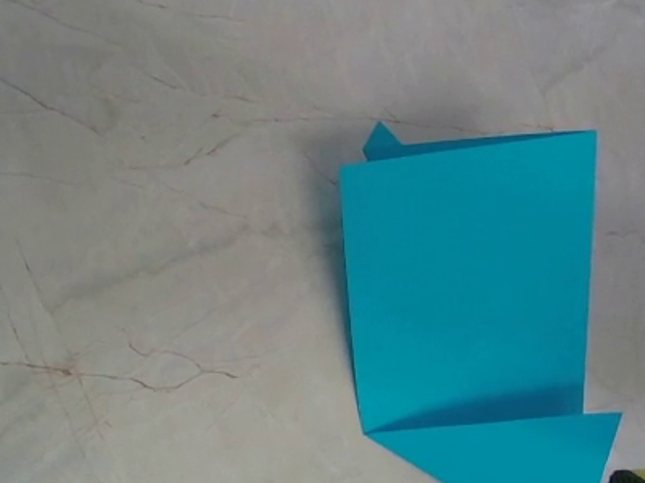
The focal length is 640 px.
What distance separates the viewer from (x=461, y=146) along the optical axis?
22.0 cm

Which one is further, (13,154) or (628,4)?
(628,4)

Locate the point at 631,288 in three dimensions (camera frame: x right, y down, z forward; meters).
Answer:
(0.158, 0.024, 0.333)

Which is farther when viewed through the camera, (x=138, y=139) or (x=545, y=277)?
(x=545, y=277)

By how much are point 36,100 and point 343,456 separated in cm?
15.0

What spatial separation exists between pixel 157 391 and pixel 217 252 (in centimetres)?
4.6

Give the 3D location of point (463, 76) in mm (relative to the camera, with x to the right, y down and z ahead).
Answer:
(58, -68, 269)

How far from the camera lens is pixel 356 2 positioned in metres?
0.238

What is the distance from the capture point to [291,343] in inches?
8.27

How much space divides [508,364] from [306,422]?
0.080 meters

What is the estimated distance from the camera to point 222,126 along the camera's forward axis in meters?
0.201

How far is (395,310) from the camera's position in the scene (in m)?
0.222

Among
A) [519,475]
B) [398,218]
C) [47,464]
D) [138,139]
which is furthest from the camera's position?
[519,475]

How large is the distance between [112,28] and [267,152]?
0.198 ft

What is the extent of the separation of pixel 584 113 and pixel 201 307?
0.223 metres

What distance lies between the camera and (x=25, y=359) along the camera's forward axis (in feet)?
0.528

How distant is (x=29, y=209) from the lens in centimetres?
16.5

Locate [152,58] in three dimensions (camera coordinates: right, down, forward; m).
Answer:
(-0.051, -0.055, 0.189)

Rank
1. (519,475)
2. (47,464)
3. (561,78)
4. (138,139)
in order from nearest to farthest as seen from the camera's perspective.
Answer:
(47,464) → (138,139) → (519,475) → (561,78)

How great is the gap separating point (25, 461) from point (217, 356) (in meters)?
0.061

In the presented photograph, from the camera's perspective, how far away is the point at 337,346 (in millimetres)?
221

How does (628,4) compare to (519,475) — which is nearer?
(519,475)

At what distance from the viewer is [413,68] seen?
252 millimetres
